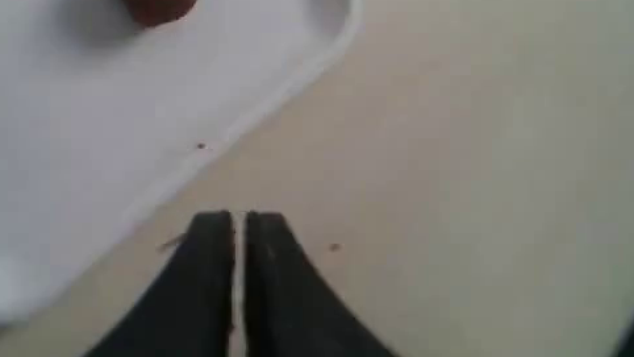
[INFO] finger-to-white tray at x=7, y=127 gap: 123 mm
